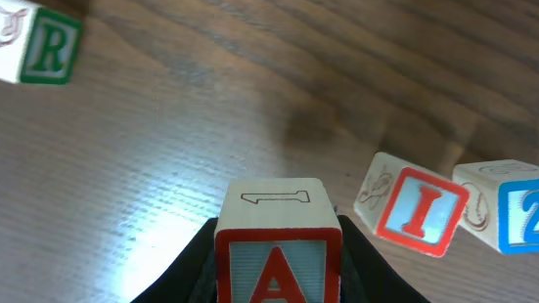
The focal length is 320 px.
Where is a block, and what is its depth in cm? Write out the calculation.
Location: (278, 234)
Edges: (215, 240), (341, 240)
Size in pixels = 341 − 215 = 126 px
True size ≈ 3.0 cm
Distance from the camera = focal length × true size ÷ size in pixels = 320 × 3.0 ÷ 126 = 7.6 cm
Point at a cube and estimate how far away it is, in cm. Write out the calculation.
Location: (21, 37)
Edges: (1, 79), (25, 0)
Size in pixels = √((25 − 1)² + (79 − 0)²) = 83 px
True size ≈ 3.0 cm
Distance from the camera = focal length × true size ÷ size in pixels = 320 × 3.0 ÷ 83 = 11.6 cm
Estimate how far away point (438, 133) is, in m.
0.149
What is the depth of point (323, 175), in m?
0.150
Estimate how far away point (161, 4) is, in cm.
14.1
